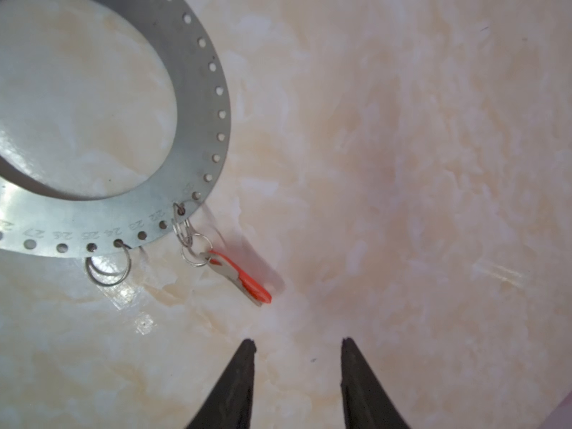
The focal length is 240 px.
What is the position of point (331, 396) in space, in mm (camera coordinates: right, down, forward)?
(37, 140, 195)

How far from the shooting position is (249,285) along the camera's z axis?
153 millimetres

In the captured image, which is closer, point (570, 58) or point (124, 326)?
point (124, 326)

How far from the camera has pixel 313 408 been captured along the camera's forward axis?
0.192m

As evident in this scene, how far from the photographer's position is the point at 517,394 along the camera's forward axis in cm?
28.1

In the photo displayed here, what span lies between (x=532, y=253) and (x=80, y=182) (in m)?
0.385

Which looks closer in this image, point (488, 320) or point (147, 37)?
point (147, 37)

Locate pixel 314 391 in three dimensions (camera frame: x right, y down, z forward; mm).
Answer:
(23, 131, 190)

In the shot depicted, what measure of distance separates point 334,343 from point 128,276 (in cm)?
14.8

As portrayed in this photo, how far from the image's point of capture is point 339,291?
18.0cm

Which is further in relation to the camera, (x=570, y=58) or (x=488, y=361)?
(x=488, y=361)

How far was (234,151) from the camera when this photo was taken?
142mm

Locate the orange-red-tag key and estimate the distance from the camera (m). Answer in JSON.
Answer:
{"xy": [242, 276], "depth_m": 0.152}

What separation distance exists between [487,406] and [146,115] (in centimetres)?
42.0

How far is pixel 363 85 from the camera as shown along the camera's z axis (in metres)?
0.157

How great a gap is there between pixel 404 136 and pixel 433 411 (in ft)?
0.847

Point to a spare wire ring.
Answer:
(108, 267)

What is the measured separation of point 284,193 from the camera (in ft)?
0.508

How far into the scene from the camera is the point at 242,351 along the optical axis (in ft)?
0.280
